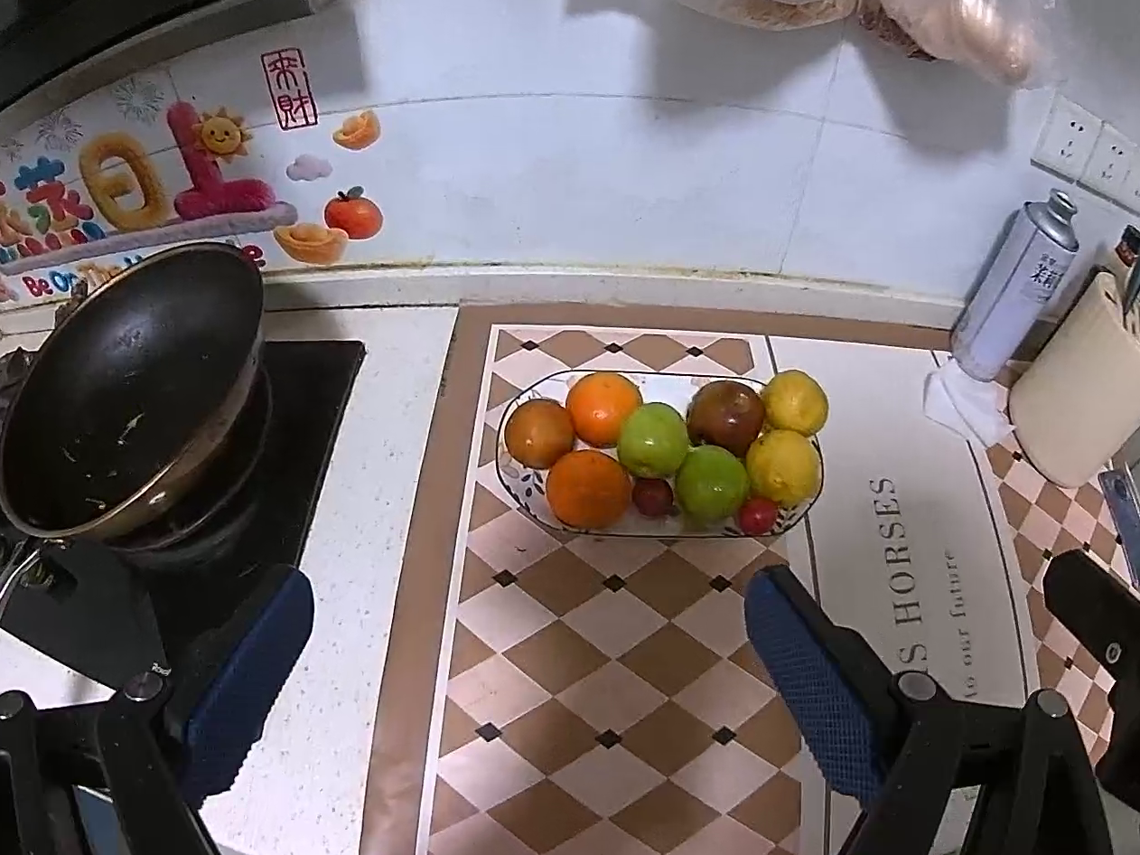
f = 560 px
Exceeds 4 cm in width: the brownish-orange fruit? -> yes
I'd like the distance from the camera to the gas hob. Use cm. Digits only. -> 39.2
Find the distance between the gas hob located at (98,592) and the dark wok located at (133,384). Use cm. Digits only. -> 21.1
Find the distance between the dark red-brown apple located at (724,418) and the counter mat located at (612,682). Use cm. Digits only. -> 21.7
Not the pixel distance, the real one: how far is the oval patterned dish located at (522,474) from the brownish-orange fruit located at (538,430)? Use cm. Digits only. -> 4.7
